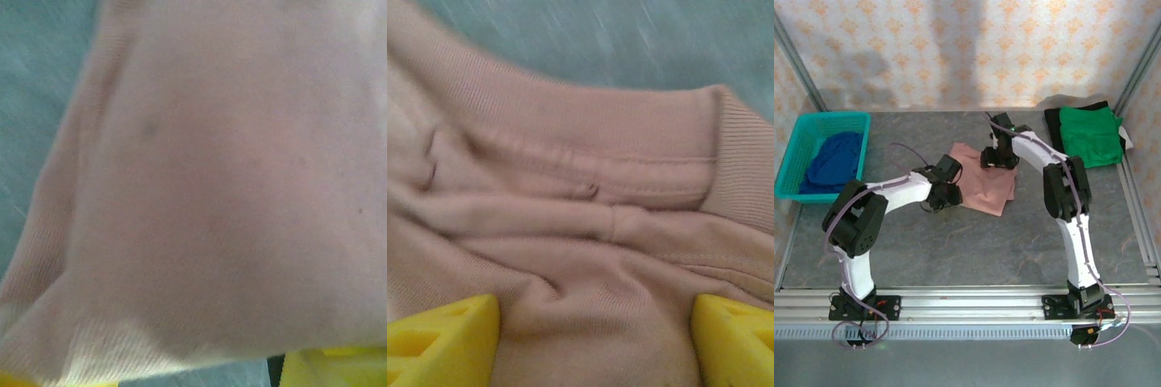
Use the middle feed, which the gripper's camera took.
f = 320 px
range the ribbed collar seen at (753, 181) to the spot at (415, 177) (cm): 9.8
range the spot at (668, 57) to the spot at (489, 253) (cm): 7.6
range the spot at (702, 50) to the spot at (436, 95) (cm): 7.9
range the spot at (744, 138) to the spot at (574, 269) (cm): 6.0
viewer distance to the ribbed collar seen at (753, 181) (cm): 8.4
